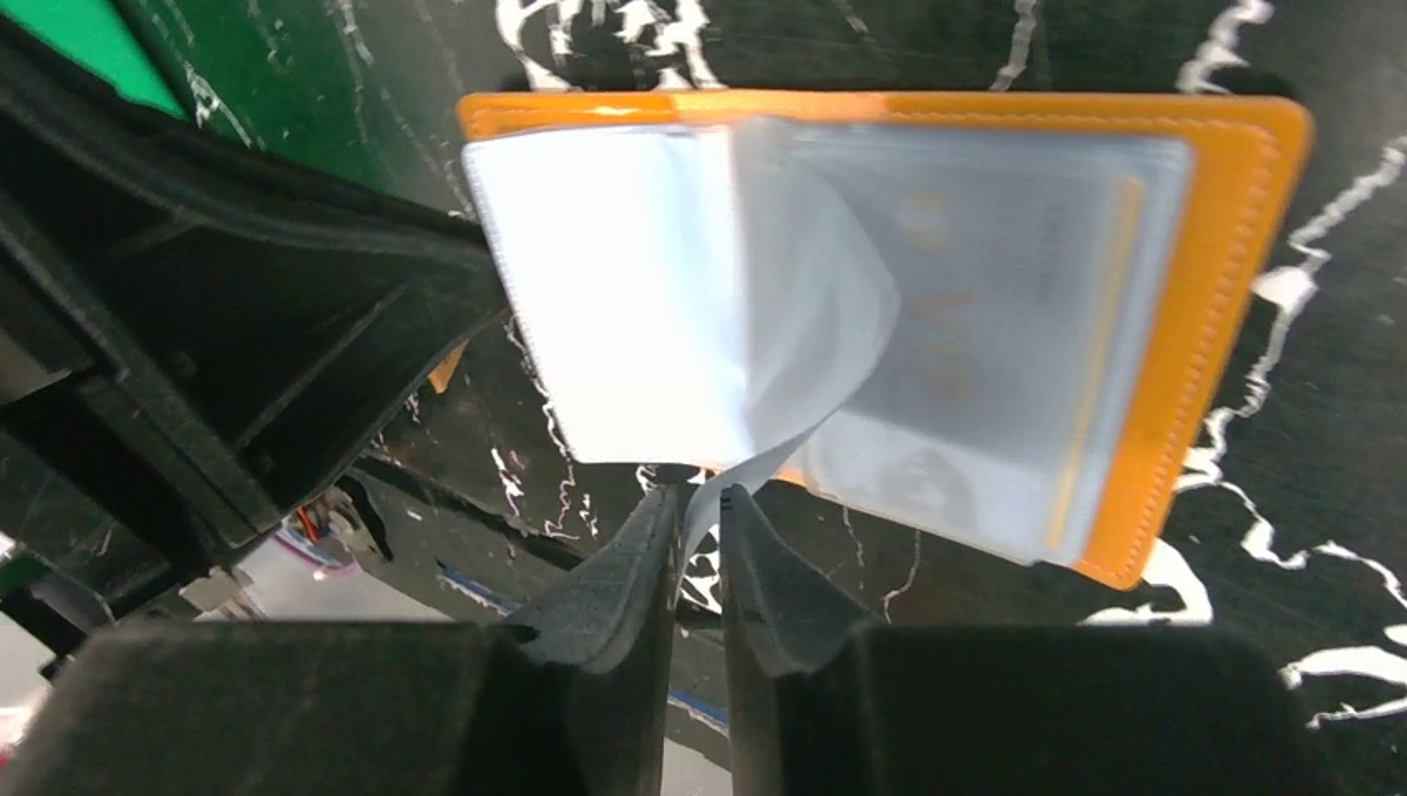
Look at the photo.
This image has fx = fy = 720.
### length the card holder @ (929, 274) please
0.145 m.

